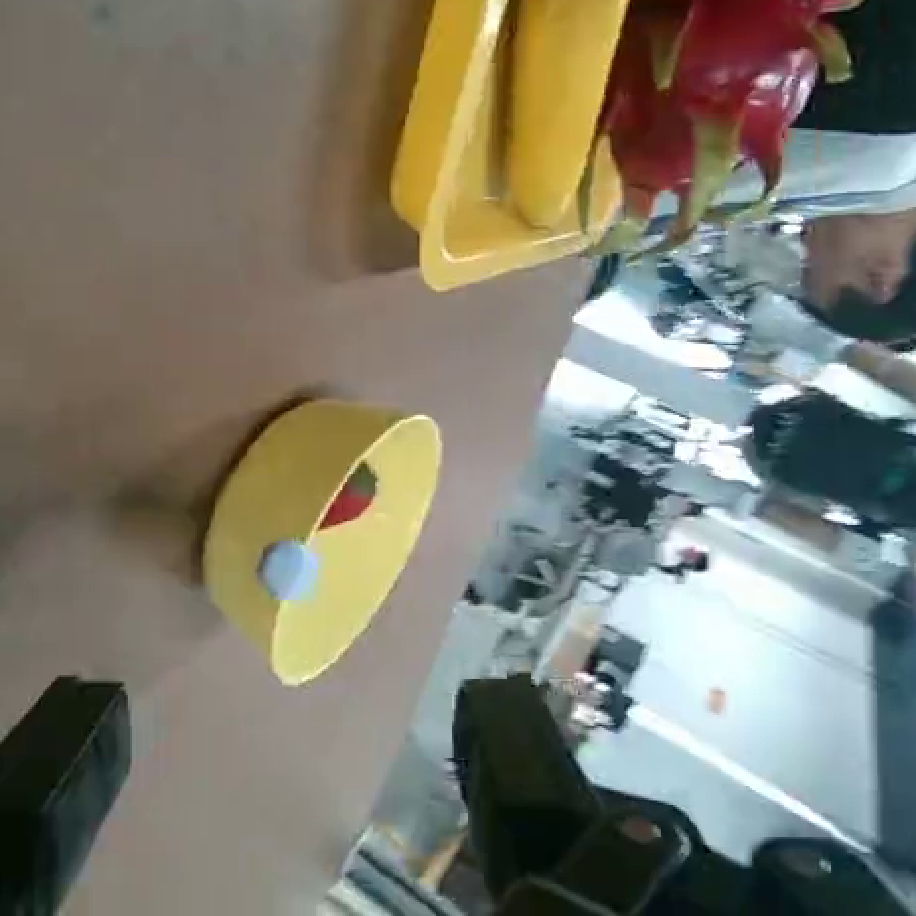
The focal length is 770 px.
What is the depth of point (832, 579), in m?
6.215
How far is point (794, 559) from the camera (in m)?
6.335
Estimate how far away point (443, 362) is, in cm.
42.3
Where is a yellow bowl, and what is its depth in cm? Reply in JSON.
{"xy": [305, 630], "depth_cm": 32.5}
